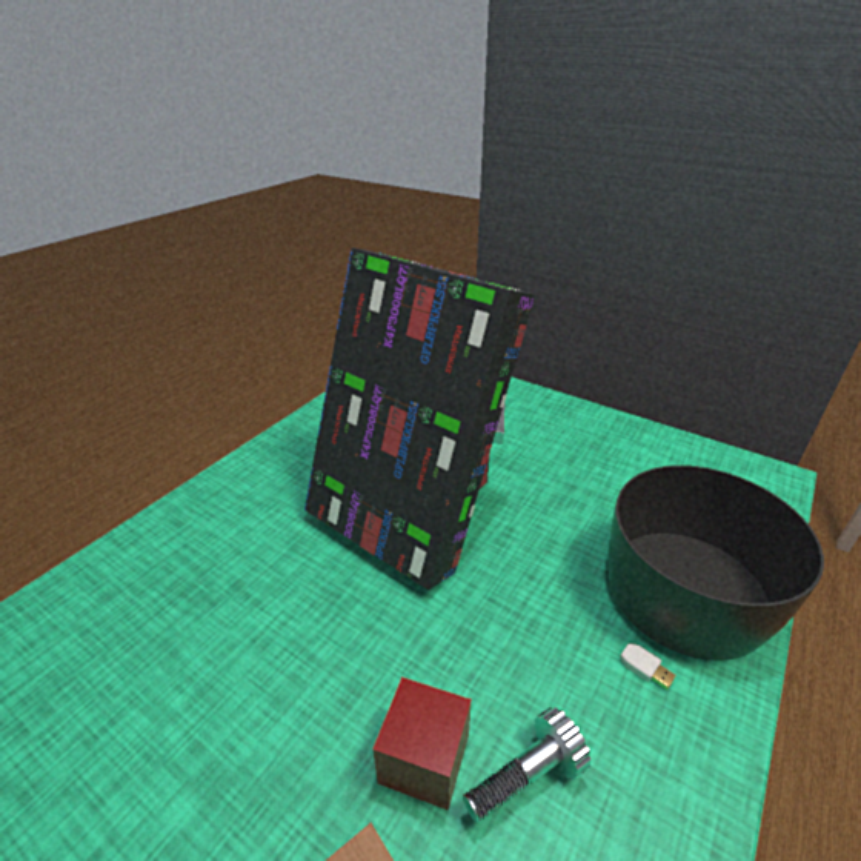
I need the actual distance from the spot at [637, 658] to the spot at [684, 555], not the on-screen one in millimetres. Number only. 122
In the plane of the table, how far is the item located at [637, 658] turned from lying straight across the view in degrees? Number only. 43
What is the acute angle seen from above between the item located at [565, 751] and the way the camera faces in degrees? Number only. 59
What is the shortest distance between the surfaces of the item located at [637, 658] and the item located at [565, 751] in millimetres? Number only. 76
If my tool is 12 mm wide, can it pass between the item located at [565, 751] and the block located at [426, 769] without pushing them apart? no
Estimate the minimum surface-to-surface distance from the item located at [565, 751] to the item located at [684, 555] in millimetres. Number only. 104
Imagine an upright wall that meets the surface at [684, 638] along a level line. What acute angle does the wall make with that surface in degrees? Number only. 9
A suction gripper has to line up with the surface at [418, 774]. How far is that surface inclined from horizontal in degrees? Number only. 89
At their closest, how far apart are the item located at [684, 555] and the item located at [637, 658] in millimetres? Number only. 15
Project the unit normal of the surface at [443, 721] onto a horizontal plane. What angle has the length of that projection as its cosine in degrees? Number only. 90
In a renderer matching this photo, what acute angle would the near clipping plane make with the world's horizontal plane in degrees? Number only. 54
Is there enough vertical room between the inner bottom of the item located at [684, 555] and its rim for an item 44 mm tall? yes
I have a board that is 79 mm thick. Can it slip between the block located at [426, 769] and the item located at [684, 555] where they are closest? yes
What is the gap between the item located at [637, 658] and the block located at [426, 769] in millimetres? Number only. 123
